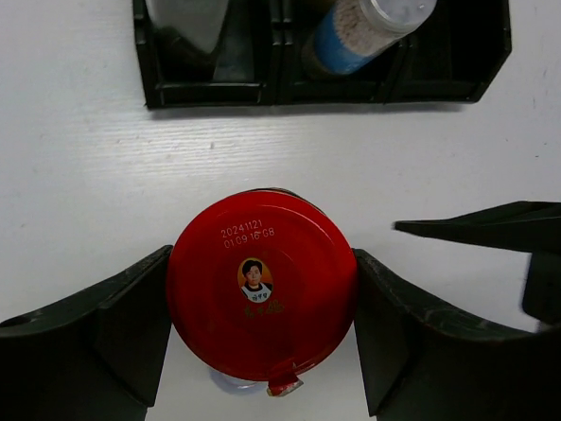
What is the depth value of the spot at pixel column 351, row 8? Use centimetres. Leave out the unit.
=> 28.2
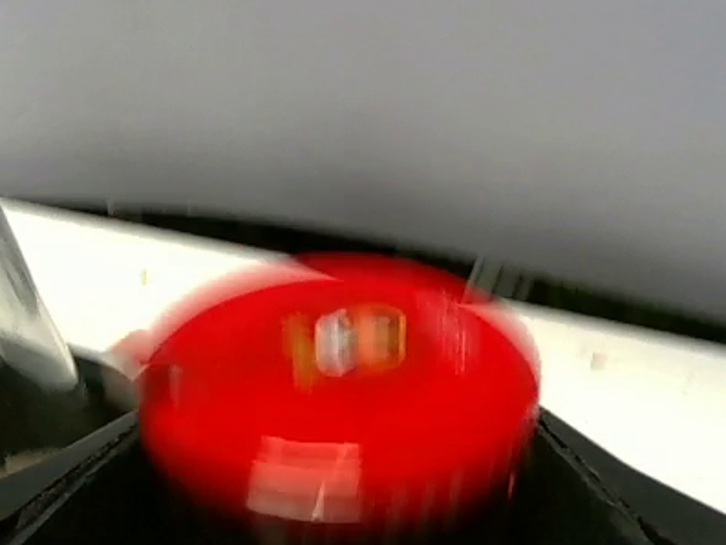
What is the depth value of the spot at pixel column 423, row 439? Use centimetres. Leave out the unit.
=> 9.6
